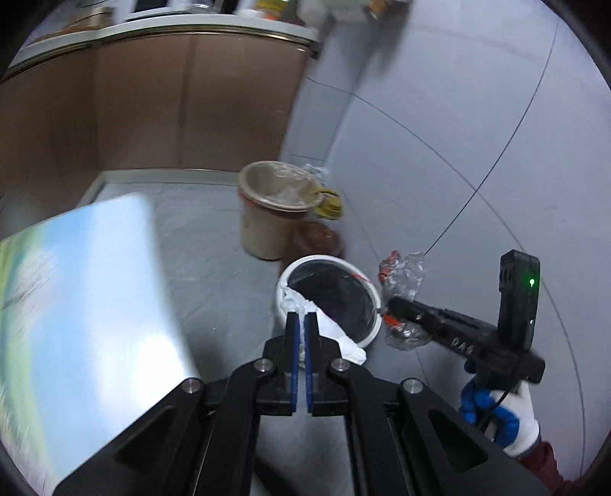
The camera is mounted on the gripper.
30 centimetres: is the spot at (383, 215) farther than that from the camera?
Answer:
yep
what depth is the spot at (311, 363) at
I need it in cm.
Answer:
approximately 8.3 centimetres
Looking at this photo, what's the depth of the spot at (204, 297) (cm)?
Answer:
approximately 68.9 centimetres
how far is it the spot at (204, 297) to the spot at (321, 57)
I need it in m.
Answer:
approximately 0.883 metres
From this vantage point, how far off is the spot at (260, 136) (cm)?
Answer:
approximately 90.1 centimetres
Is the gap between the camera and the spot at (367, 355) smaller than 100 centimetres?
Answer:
yep
